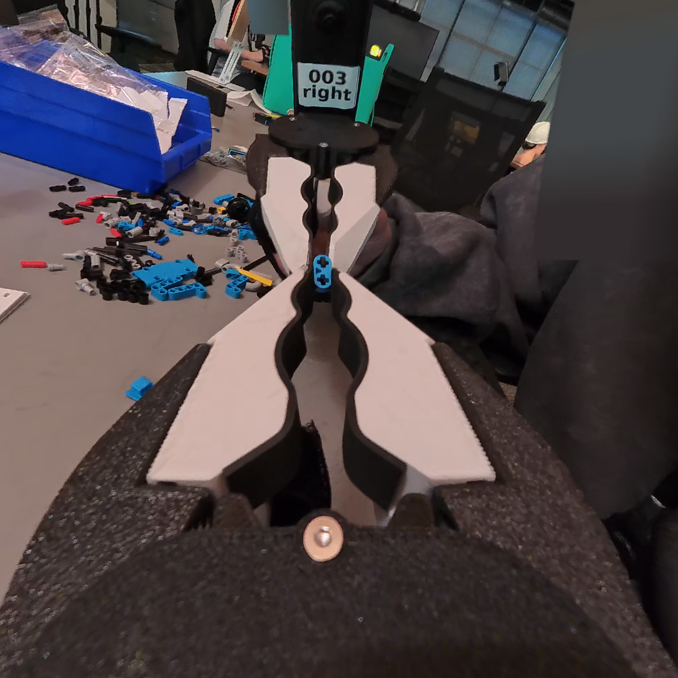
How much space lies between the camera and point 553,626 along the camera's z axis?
0.156ft

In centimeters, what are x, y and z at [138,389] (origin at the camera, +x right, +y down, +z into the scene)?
(-12.8, 3.1, 22.3)

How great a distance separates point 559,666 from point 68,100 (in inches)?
20.87

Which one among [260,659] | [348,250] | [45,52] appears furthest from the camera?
[45,52]

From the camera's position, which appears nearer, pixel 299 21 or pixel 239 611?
pixel 239 611

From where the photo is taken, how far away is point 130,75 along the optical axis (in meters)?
0.466

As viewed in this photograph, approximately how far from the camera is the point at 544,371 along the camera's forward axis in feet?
1.054

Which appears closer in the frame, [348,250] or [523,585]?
[523,585]

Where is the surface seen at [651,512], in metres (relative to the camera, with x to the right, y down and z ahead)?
(0.198, 0.109, 0.244)

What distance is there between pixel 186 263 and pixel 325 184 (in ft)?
0.591

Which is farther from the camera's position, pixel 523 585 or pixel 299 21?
pixel 299 21

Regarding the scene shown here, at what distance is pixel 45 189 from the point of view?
0.365m

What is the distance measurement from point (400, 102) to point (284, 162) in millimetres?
3455

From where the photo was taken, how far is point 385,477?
73mm

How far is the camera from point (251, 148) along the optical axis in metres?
0.204

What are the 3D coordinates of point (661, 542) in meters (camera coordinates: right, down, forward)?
(0.192, 0.120, 0.230)

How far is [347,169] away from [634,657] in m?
0.210

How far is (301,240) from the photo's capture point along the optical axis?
0.158 metres

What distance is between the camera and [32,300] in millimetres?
252

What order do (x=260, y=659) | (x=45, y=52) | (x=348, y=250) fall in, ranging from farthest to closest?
1. (x=45, y=52)
2. (x=348, y=250)
3. (x=260, y=659)

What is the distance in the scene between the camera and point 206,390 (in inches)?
3.21

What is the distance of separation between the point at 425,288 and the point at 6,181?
459 millimetres

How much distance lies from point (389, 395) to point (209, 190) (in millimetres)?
523
